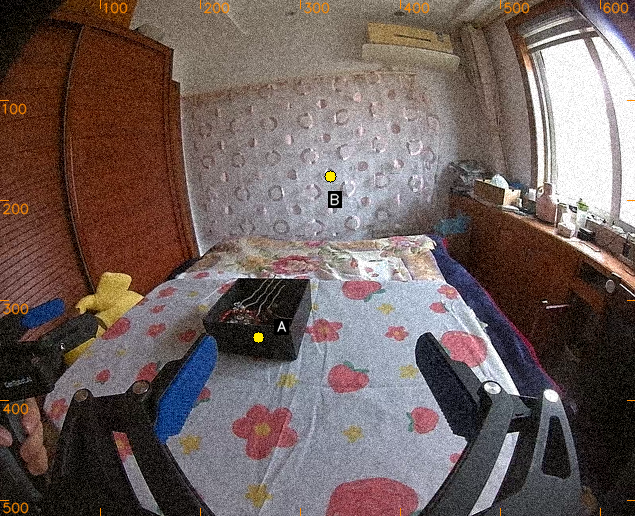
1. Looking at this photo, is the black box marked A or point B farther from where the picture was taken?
point B
